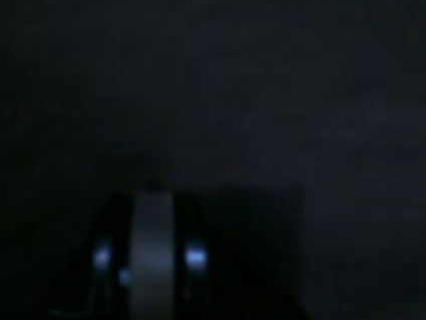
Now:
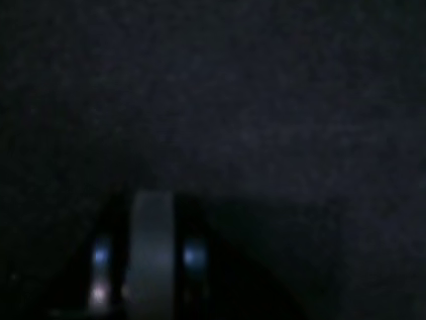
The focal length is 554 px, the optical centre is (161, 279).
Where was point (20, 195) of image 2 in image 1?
[120, 150]
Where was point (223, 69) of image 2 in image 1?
[367, 45]
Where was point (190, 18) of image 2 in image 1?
out of view
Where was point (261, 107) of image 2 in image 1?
[398, 92]
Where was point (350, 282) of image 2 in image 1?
out of view
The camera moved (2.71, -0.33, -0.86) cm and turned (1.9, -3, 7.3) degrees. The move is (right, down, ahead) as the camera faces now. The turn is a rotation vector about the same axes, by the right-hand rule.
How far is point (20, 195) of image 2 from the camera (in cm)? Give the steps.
Same point in image 1: (120, 150)
Lens distortion: small
Corrected for the turn = (120, 150) rotated by (-1.9, 3, -7.3) degrees = (134, 174)
Parallax in x = 134 − 20 = 114 px
Pixels from centre = 134 − 161 = -27 px
Depth = (focal length × move right − pixels from centre × move ahead) ÷ parallax = (554 × 2.71 − (-27) × (-0.86)) ÷ 114 = (1501.34 − 23.22) ÷ 114 = 1478.12 ÷ 114 = 13.0 cm
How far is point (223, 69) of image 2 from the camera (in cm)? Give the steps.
Same point in image 1: (367, 45)
Lens distortion: small
Corrected for the turn = (367, 45) rotated by (-1.9, 3, -7.3) degrees = (367, 36)
Parallax in x = 367 − 223 = 144 px
Pixels from centre = 367 − 161 = 206 px
Depth = (focal length × move right − pixels from centre × move ahead) ÷ parallax = (554 × 2.71 − 206 × (-0.86)) ÷ 144 = (1501.34 − (-177.16)) ÷ 144 = 1678.5 ÷ 144 = 11.7 cm
